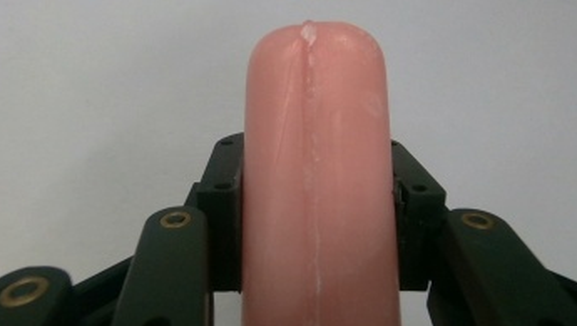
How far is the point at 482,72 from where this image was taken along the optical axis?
20.5 centimetres

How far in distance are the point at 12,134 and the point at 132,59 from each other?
6.9cm

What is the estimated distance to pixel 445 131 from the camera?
192mm

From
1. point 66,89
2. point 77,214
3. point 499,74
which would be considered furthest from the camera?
point 499,74

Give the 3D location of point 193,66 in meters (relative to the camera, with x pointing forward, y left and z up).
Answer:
(0.193, 0.051, 0.051)

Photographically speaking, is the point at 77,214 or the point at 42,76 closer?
the point at 77,214

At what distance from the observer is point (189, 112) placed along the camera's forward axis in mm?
184

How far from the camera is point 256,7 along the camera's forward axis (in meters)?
0.209

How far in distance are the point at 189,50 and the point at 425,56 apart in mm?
130

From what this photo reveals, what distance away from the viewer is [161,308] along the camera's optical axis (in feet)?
0.176

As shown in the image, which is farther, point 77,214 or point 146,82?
point 146,82

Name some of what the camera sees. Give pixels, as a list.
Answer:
- sausage (316, 189)

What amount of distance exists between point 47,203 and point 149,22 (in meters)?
0.109

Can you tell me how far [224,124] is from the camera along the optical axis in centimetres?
18.3

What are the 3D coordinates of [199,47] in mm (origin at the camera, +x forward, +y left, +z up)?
(198, 48, 63)

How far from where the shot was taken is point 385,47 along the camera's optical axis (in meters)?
0.206

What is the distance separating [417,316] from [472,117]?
0.108 metres

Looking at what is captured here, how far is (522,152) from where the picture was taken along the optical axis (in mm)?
192
